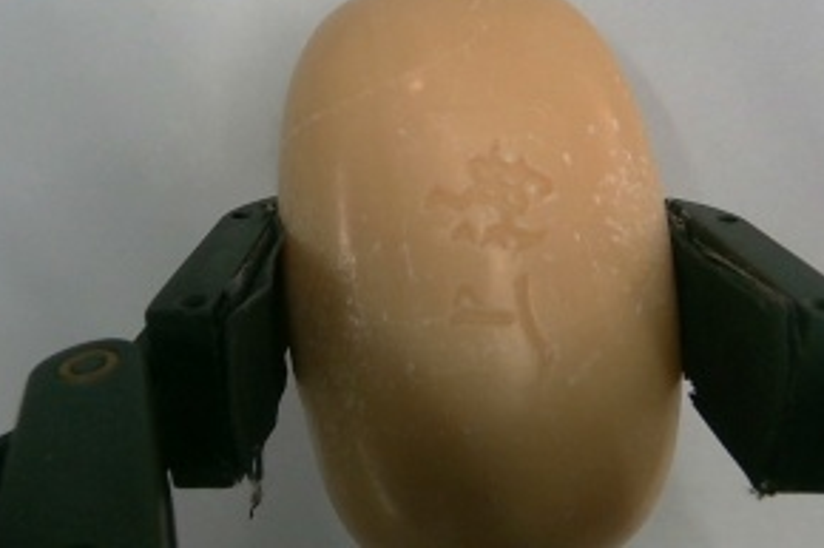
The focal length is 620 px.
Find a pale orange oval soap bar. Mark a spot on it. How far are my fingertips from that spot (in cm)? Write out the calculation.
Where the fingertips would meet: at (474, 242), depth ≈ 11.2 cm
Pale orange oval soap bar: at (481, 308), depth ≈ 6.5 cm
Ahead = object depth − fingertip depth = 6.5 − 11.2 = -4.7 cm
Right of the fingertips ≈ -0.3 cm
Down from the fingertips ≈ 0.4 cm
Straight-line distance = √(ahead² + right² + down²) = √((-4.7)² + (-0.3)² + 0.4²) = 4.7 cm
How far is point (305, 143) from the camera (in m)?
0.073
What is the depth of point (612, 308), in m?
0.070
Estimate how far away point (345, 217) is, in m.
0.068
